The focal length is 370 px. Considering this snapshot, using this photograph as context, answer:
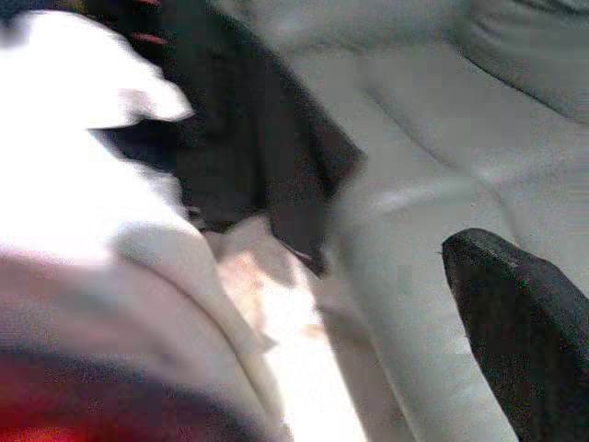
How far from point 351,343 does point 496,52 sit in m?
0.715

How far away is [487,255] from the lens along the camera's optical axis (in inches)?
3.15

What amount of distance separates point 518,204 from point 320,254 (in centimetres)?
29.9

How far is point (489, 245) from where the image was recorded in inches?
3.27

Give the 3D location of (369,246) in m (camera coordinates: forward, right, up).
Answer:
(0.503, 0.102, -0.037)

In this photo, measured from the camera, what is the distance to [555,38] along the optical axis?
76.2 cm

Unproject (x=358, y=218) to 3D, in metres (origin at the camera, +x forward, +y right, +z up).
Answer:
(0.531, 0.092, 0.000)

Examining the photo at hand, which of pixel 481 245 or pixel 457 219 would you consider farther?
pixel 457 219

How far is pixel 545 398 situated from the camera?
65mm

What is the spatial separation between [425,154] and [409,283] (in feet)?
0.912

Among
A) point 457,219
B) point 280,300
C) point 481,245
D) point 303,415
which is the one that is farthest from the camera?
point 280,300

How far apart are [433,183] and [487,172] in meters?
0.099

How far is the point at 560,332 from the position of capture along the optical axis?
61 mm

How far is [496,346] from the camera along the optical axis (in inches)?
3.07

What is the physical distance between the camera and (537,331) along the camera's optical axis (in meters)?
0.066

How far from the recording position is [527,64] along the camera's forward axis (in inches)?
30.60

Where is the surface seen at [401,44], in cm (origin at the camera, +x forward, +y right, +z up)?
(88.2, 25.8, 41.8)

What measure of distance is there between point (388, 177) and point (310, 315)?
1.443 ft

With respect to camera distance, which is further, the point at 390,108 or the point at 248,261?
the point at 248,261

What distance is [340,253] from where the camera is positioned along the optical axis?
0.538 metres

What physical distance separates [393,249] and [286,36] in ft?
1.959

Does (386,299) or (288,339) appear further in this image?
(288,339)

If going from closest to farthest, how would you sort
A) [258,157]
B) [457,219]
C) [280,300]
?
[258,157] < [457,219] < [280,300]
